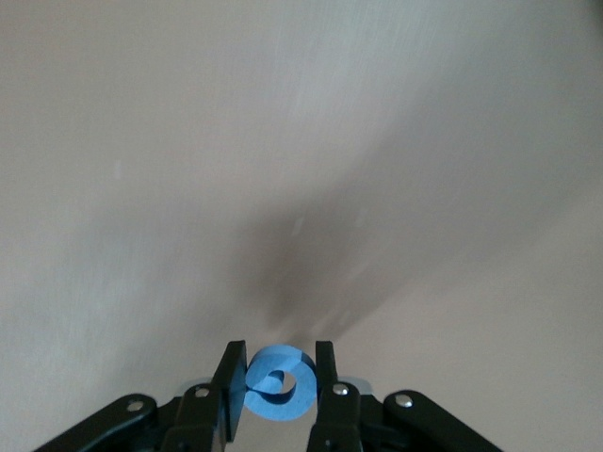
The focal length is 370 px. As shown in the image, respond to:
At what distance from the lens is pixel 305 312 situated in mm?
185

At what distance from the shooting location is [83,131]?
0.534ft

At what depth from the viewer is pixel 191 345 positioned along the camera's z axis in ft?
0.609

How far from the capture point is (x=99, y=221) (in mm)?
171

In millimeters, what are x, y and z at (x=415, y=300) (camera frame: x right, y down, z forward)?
(57, 38, 188)

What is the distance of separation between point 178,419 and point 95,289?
105 millimetres

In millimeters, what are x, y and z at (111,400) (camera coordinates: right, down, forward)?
(-101, 91, 189)

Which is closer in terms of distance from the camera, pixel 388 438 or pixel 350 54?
pixel 388 438

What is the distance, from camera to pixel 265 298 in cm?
18.3

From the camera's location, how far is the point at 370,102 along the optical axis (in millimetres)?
168

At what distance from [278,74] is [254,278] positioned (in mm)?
96

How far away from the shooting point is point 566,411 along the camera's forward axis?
0.675 feet

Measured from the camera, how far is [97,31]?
0.155 metres

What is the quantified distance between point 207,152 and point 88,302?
9.6 centimetres

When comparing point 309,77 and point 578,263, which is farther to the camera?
point 578,263

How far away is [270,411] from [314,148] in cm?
11.6

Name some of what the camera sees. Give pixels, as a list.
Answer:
- blue letter (281, 386)
